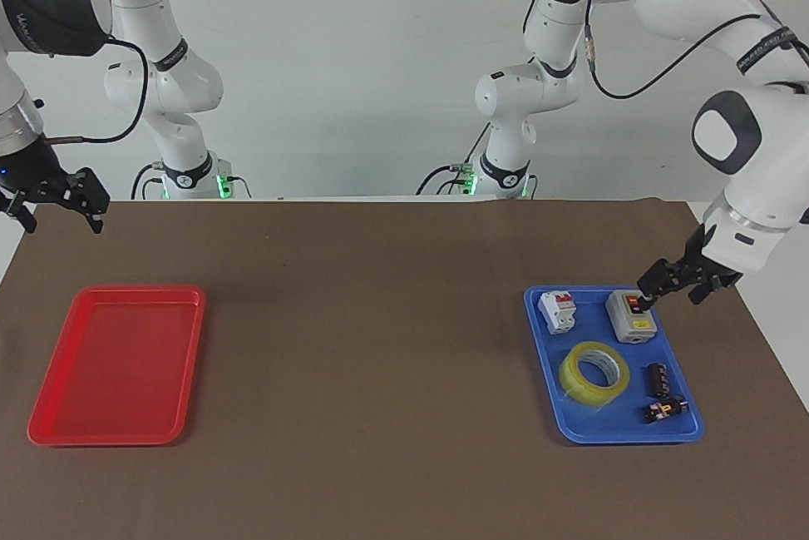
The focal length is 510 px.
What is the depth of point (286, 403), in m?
0.939
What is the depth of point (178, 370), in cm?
96.5
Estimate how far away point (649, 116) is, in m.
1.821
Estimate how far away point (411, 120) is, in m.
1.797
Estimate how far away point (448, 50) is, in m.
1.596
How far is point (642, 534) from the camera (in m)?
0.817
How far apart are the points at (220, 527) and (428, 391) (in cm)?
42.7
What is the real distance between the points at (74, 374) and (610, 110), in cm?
185.1
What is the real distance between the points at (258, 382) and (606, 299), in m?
0.729
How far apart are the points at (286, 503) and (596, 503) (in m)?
0.511
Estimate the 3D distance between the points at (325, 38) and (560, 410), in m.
1.259
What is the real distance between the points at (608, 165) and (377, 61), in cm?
103.2
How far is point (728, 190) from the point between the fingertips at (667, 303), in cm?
22.4
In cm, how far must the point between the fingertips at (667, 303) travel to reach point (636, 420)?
24.5
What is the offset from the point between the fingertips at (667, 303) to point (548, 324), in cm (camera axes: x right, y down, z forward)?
-10.4, 4.5, 21.8
